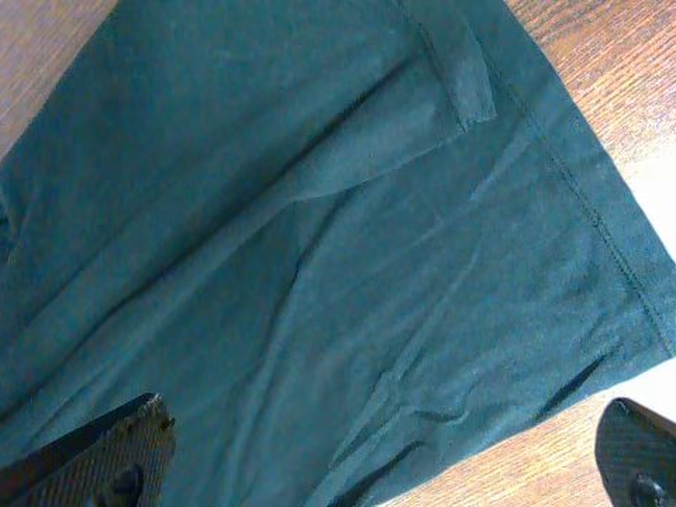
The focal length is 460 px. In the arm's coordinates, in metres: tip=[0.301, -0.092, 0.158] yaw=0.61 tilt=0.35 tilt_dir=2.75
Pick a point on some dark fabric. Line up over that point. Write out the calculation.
Dark fabric: pixel (314, 238)
Spot straight below the gripper: (442, 273)
Offset right in the picture ≈ -0.076 m
Offset up in the picture ≈ 0.017 m
Picture right, in the arm's axes = (cos(yaw), sin(yaw)) = (cos(0.61), sin(0.61)) = (0.820, 0.573)
Picture up, in the arm's axes = (-sin(yaw), cos(yaw)) = (-0.573, 0.820)
Move = offset right × picture right + offset up × picture up = -0.076 × (0.820, 0.573) + 0.017 × (-0.573, 0.820) = (-0.072, -0.030) m
New position = tip + move = (0.301, -0.092) + (-0.072, -0.030) = (0.229, -0.122) m
Distance to move = √((-0.072)² + (-0.030)²) = 0.078 m
Lined up already (within 0.02 m)? 0.078 ≥ 0.02, so no
